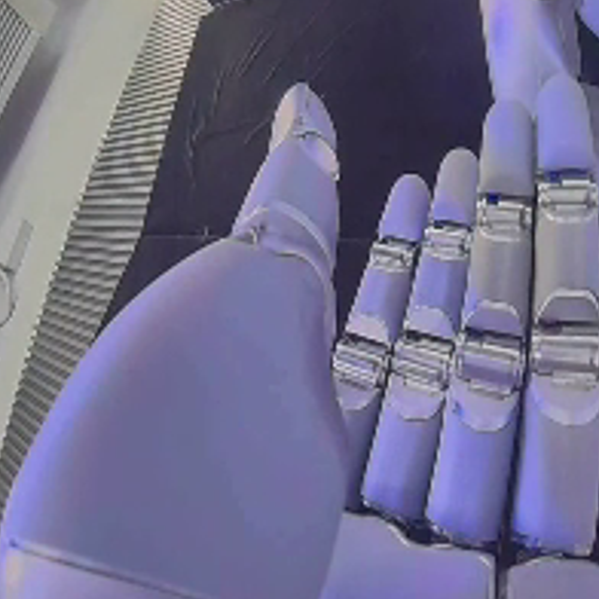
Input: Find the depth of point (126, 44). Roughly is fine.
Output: 5 ft
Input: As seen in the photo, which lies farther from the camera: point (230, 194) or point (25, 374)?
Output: point (25, 374)
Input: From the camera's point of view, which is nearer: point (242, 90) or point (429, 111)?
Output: point (429, 111)
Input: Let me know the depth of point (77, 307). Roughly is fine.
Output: 4 ft
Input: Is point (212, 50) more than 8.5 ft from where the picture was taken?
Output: no
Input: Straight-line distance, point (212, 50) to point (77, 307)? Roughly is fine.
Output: 3 ft
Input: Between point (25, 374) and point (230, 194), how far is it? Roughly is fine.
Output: 3 ft
